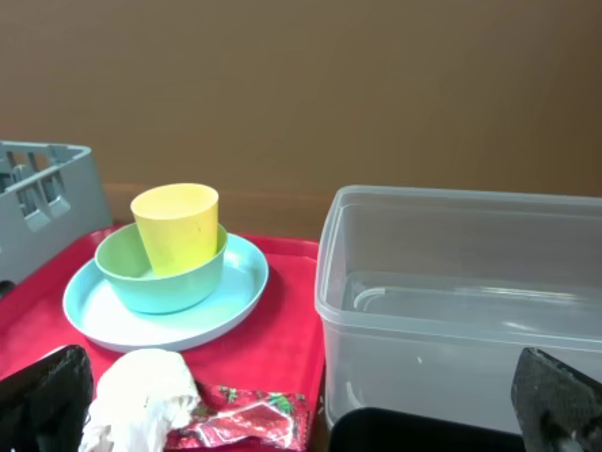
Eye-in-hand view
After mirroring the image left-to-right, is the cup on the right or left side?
right
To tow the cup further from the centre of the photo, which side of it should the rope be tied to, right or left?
left
